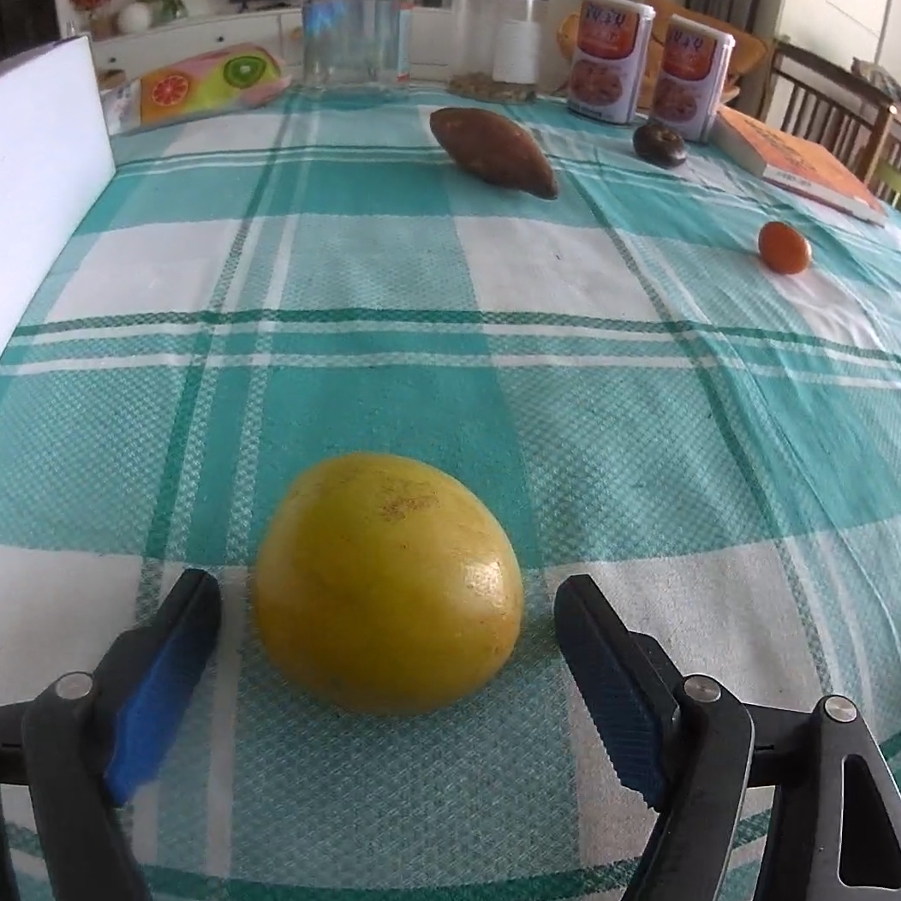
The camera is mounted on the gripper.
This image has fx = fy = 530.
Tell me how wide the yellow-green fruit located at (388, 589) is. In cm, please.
5.2 centimetres, roughly.

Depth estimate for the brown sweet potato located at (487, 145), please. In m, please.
0.243 metres.

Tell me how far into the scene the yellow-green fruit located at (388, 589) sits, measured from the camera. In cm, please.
The depth is 8.5 centimetres.

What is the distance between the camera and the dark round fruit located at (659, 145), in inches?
Somewhere near 11.9 inches.

